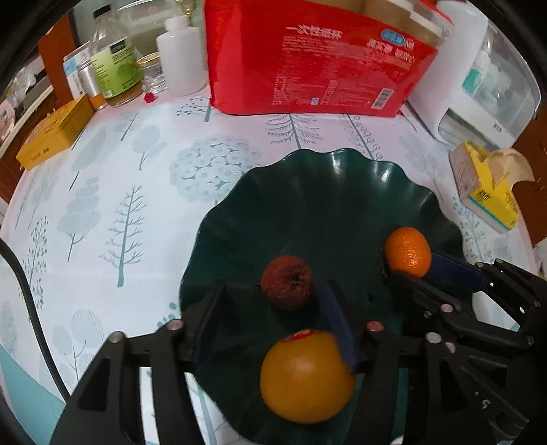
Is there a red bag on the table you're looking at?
Yes, there is.
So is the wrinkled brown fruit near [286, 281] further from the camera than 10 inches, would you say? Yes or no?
no
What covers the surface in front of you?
A white tablecloth with tree patterns.
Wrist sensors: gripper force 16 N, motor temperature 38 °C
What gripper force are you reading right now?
My gripper force reading is 16 N.
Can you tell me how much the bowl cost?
I can't tell its price from this.
